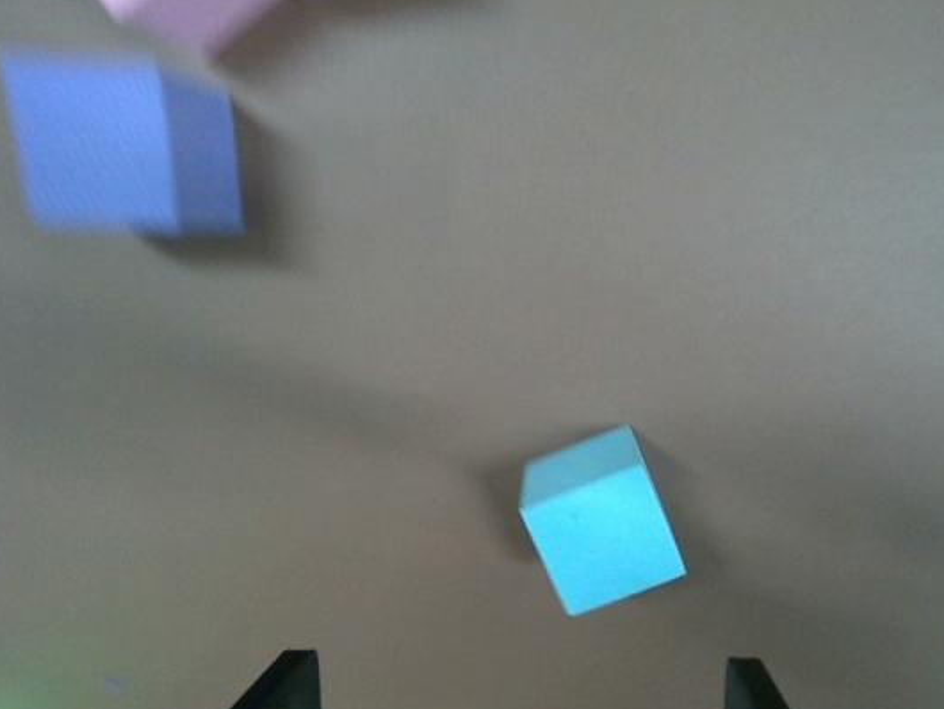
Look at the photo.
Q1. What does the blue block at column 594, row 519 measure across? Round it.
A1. approx. 6 cm

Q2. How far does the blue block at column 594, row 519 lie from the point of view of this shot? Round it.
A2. approx. 32 cm

